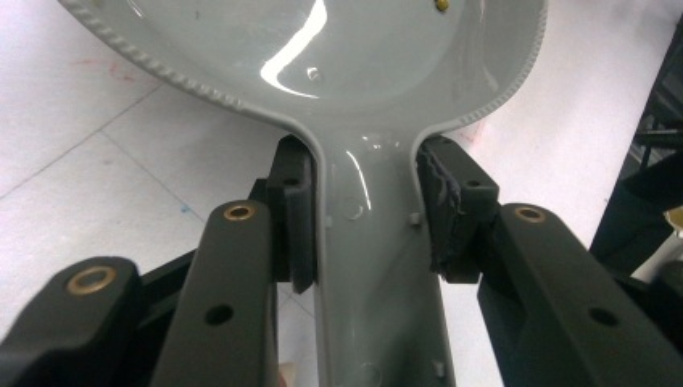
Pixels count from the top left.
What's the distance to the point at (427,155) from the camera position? 92 millimetres
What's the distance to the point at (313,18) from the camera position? 114 millimetres
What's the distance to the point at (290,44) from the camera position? 110 millimetres
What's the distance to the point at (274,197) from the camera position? 76 millimetres
